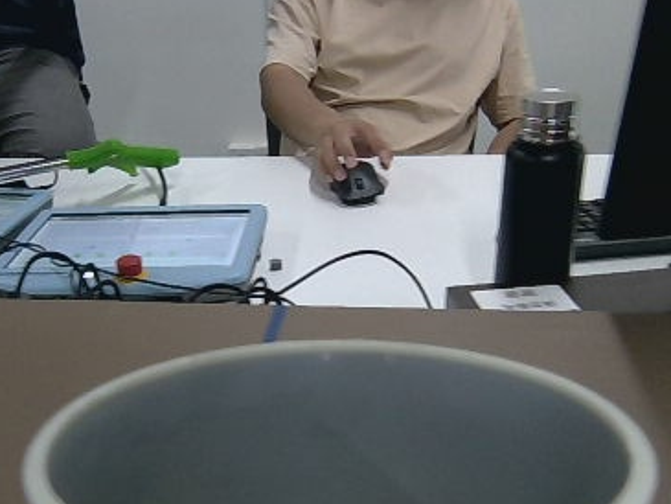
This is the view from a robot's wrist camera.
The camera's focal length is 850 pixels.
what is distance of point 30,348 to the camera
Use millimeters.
622 millimeters.

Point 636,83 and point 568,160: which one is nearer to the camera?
Point 636,83.

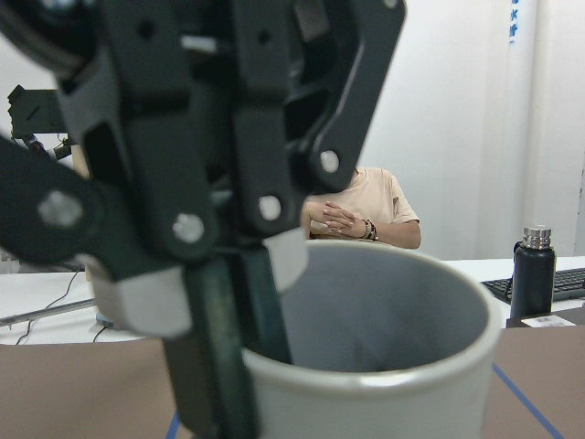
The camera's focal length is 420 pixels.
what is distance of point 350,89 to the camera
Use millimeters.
103 millimeters.

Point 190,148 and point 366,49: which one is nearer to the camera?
Point 190,148.

